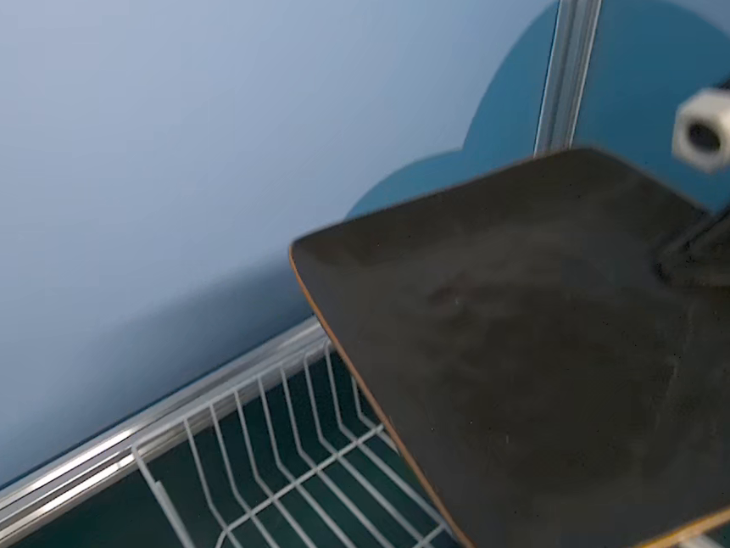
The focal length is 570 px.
> How much extra distance from the camera does the spot at column 231, row 377 have compared with the spot at column 45, row 159? Round it. Don't use digits.
fourteen centimetres
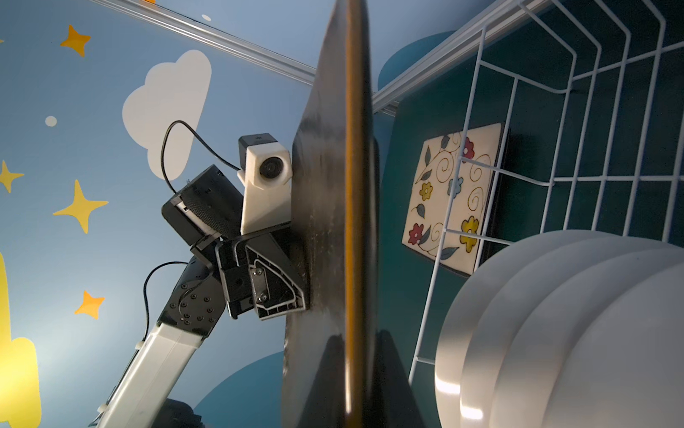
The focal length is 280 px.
> How much extra distance from the camera does the spot at column 223, row 423 have compared with the spot at column 491, row 351? Round it. Don't use digits.
sixty-four centimetres
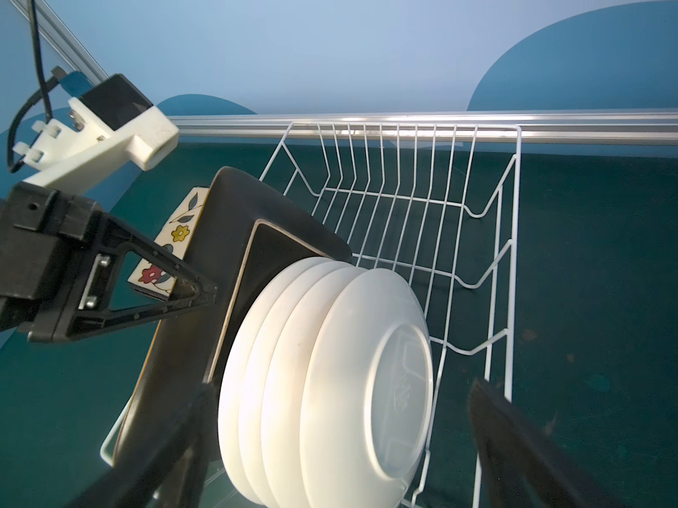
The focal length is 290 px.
> How much extra distance from the camera does the spot at column 571, row 175 have compared with the spot at column 657, row 307? Round it. Don't use digits.
ten centimetres
